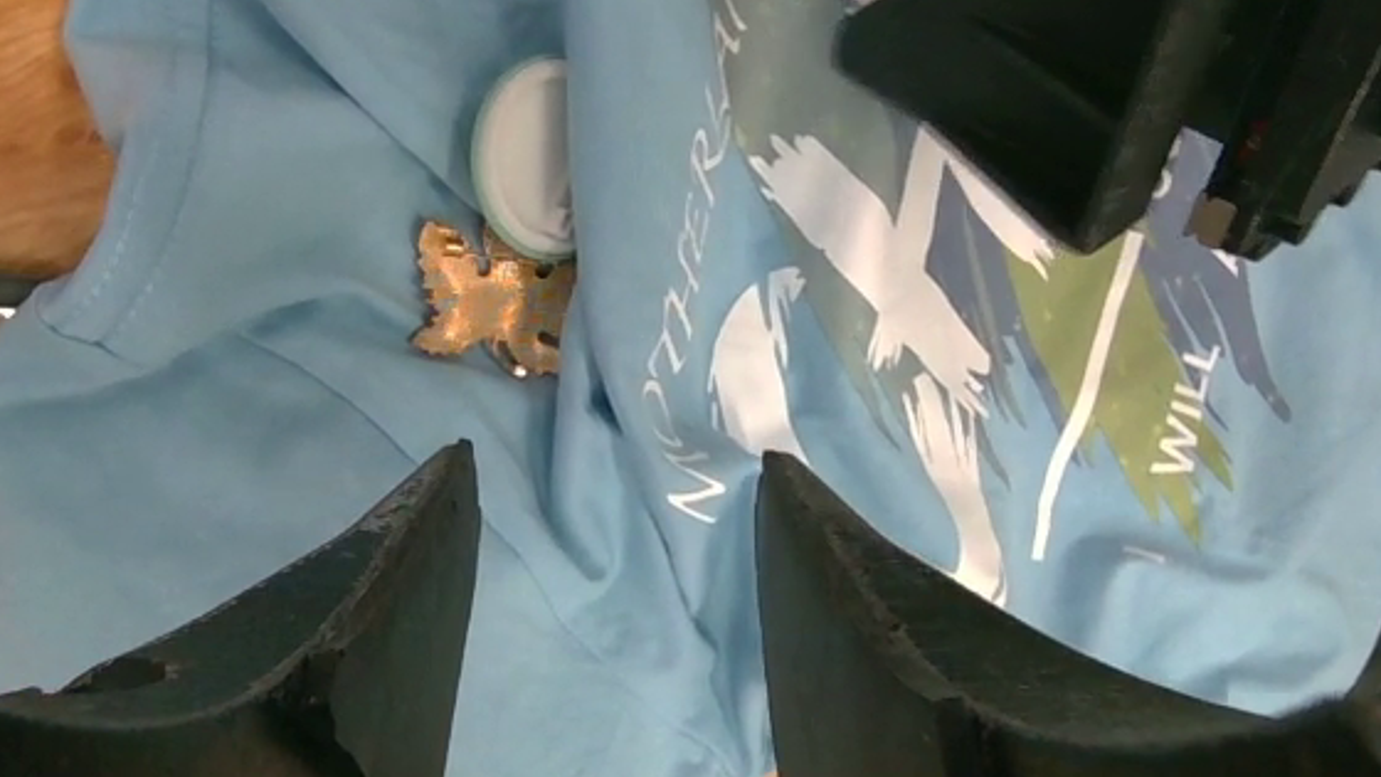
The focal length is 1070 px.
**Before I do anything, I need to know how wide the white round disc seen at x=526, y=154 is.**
2.0 cm

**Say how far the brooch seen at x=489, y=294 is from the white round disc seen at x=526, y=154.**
3.4 cm

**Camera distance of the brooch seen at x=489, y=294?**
23.5 cm

